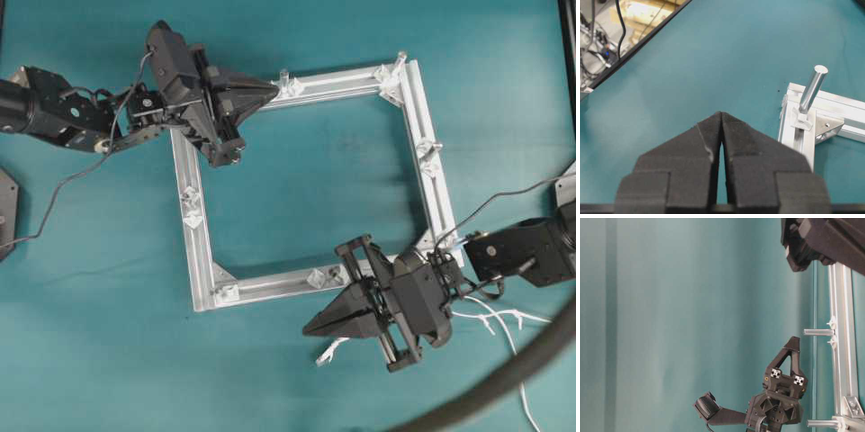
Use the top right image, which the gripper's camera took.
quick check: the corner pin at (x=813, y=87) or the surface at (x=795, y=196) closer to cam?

The surface at (x=795, y=196).

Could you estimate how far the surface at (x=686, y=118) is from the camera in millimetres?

295 mm.

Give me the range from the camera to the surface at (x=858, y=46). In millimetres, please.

423 mm.

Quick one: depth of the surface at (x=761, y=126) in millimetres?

299 mm.

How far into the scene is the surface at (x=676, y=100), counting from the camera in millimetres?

310 mm.

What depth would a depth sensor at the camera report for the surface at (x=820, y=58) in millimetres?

392 mm.

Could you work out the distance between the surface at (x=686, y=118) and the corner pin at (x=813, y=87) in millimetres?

127 mm.

